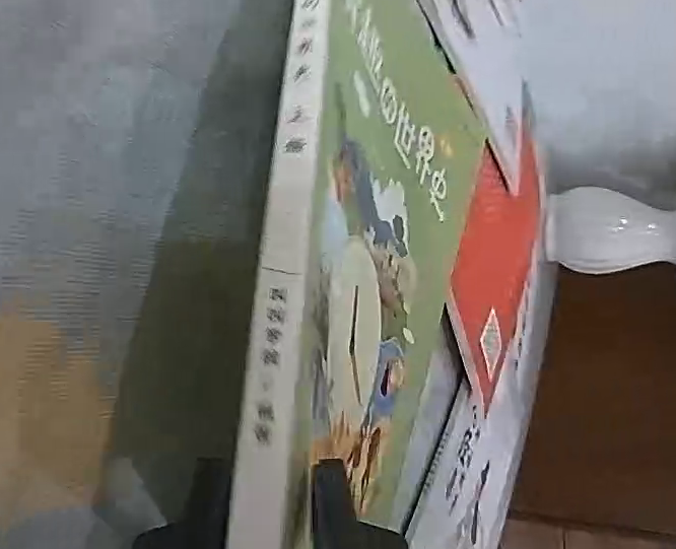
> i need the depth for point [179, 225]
It's about 14.2 centimetres away.
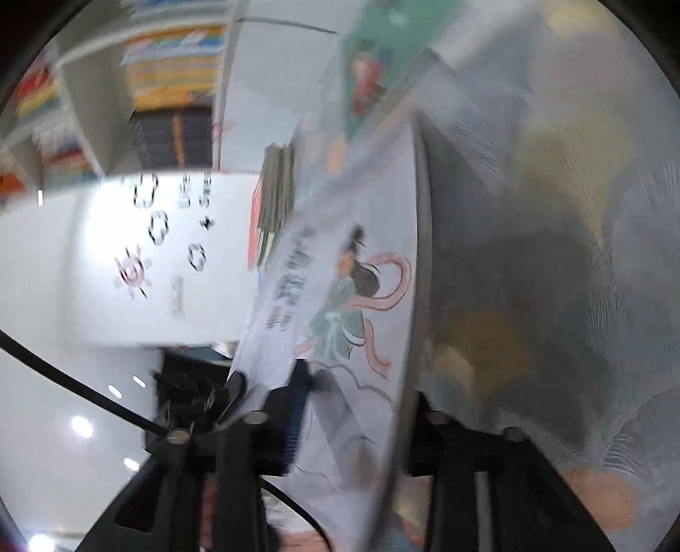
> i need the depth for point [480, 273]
It's about 9.8 centimetres away.
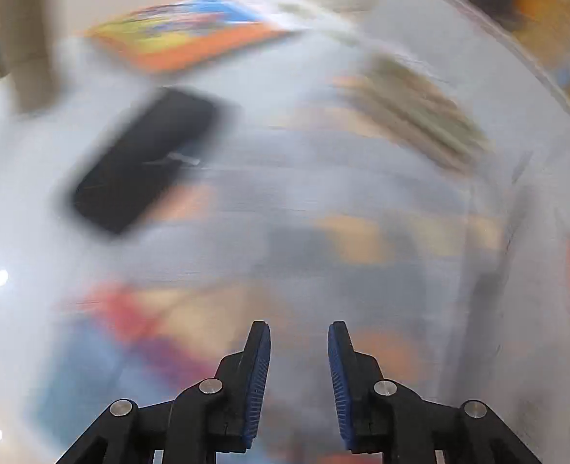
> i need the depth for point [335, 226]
It's about 23.6 centimetres away.
